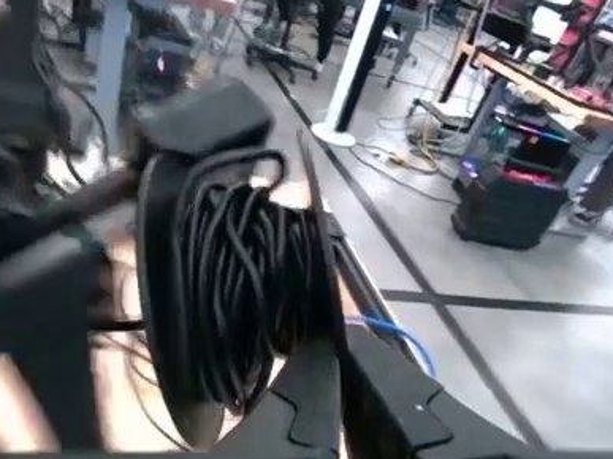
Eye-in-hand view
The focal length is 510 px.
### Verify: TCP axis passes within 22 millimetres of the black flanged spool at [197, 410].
No

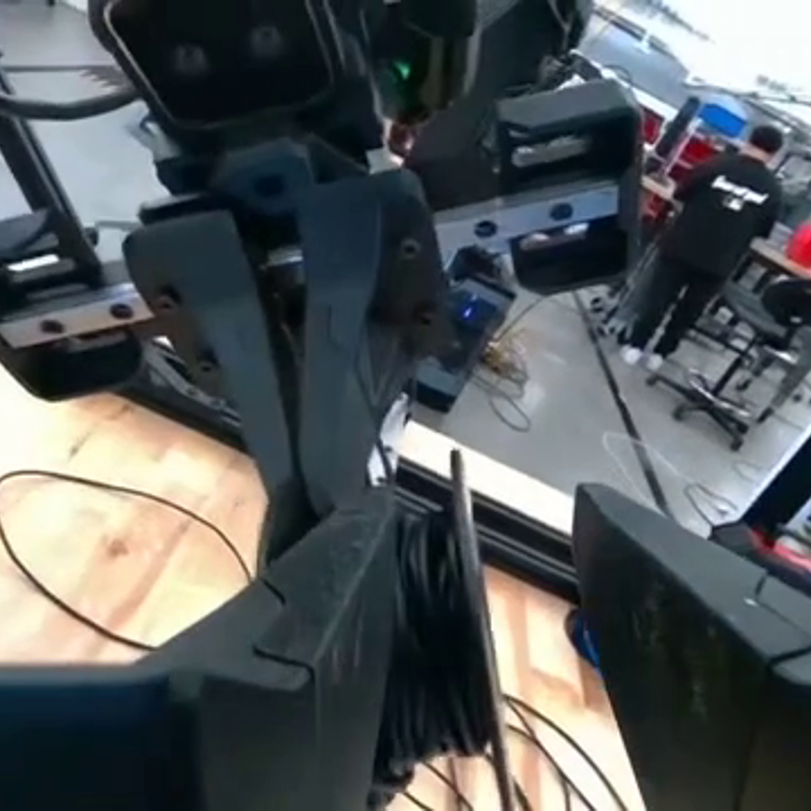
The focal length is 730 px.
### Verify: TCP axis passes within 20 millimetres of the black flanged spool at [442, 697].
No

